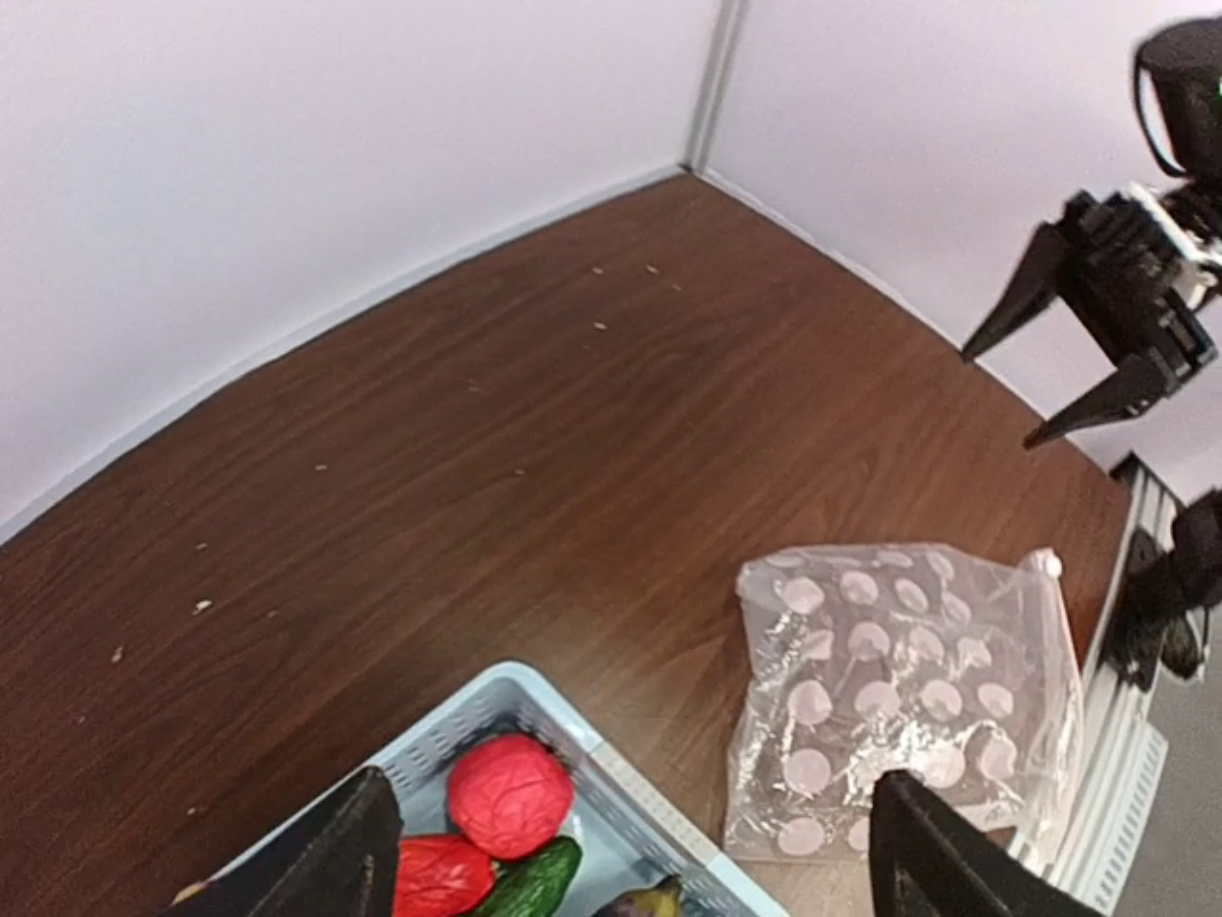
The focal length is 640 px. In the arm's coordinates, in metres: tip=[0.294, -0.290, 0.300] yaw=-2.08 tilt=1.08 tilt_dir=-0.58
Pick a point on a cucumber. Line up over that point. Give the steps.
Cucumber: at (531, 887)
Spot straight below the gripper: (563, 868)
Offset right in the image ~ -0.016 m
Offset up in the image ~ -0.011 m
Image right, in the arm's axes = (cos(yaw), sin(yaw)) = (cos(-2.08), sin(-2.08)) = (-0.487, -0.873)
Image up, in the arm's axes = (-sin(yaw), cos(yaw)) = (0.873, -0.487)
Move = offset right * image right + offset up * image up = -0.016 * (-0.487, -0.873) + (-0.011) * (0.873, -0.487) = (-0.002, 0.019) m
Target = tip + move = (0.294, -0.290) + (-0.002, 0.019) = (0.292, -0.271) m
Distance to move = sqrt((-0.002)**2 + 0.019**2) = 0.019 m
Lined up before moving (within 0.02 m)? 0.019 < 0.02, so yes
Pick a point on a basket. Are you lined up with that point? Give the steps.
Basket: at (634, 835)
Spot straight below the gripper: (563, 868)
Offset right in the image ~ 0.038 m
Offset up in the image ~ 0.020 m
Image right, in the arm's axes = (cos(yaw), sin(yaw)) = (cos(-2.08), sin(-2.08)) = (-0.487, -0.873)
Image up, in the arm's axes = (-sin(yaw), cos(yaw)) = (0.873, -0.487)
Move = offset right * image right + offset up * image up = 0.038 * (-0.487, -0.873) + 0.020 * (0.873, -0.487) = (-0.001, -0.043) m
Target = tip + move = (0.294, -0.290) + (-0.001, -0.043) = (0.293, -0.333) m
Distance to move = sqrt((-0.001)**2 + (-0.043)**2) = 0.043 m
Lined up (within 0.02 m)? 0.043 >= 0.02, so no
